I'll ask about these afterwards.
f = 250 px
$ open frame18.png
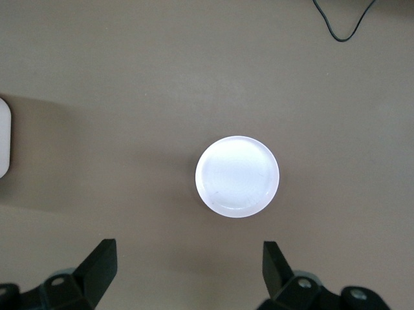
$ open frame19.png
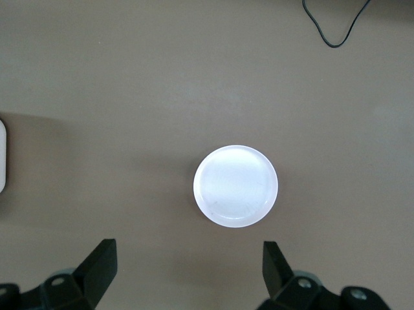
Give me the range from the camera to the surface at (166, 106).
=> 55.2 centimetres
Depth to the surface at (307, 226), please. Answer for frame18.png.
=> 58.4 centimetres
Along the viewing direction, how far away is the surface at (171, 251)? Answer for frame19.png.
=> 58.8 centimetres
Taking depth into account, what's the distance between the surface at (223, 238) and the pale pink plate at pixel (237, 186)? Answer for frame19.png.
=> 13.1 centimetres
